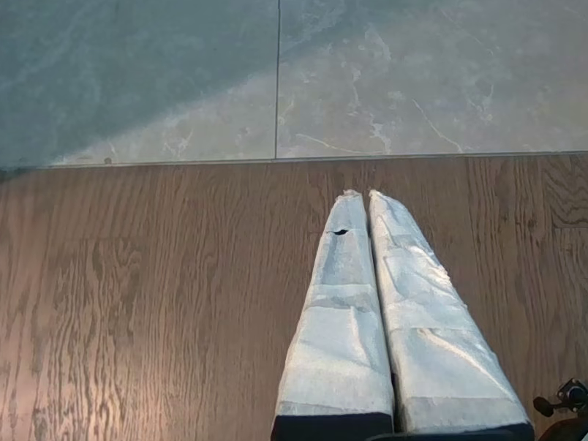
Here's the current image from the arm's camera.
What depth would a depth sensor at the camera report for point [164, 313]? Report lengths in inches. Just the number. 28
Which has the larger depth value, point [61, 343] or point [23, 14]? point [23, 14]
How far does the camera sit from point [189, 298]? Report lengths in inches. Just the number. 28
